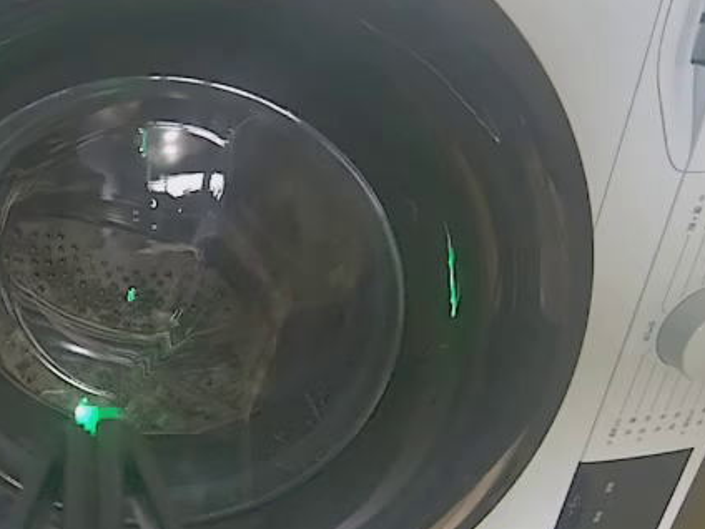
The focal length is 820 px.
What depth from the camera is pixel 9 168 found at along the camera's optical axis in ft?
1.379

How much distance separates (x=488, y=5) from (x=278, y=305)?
0.189 metres

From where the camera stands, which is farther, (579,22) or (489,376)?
(489,376)

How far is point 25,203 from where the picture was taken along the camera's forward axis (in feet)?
1.424

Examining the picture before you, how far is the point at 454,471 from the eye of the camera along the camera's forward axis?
0.515 metres

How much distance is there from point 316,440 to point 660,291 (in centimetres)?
21.3

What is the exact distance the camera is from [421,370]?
0.500 m

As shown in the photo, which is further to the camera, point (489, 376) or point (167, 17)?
point (489, 376)

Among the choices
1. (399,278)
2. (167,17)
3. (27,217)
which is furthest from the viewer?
(399,278)

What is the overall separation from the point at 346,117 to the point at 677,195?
19.3 centimetres

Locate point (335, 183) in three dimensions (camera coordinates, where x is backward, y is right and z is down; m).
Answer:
(-0.450, -0.011, -0.042)

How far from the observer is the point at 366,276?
48.1cm

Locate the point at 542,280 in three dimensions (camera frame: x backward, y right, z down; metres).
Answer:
(-0.459, 0.092, 0.009)

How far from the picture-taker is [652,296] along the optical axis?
0.531m

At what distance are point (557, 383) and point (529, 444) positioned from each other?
0.044 metres

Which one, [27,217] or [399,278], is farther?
[399,278]

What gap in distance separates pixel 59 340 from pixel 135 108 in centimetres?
15.5

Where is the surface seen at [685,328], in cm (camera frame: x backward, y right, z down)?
(-53.4, 18.4, 3.9)

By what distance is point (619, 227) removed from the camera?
504mm

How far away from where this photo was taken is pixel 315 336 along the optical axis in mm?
497

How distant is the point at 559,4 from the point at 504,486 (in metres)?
0.270

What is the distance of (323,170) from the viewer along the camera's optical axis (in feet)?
1.458

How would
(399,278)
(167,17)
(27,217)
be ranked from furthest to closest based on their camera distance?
(399,278)
(27,217)
(167,17)
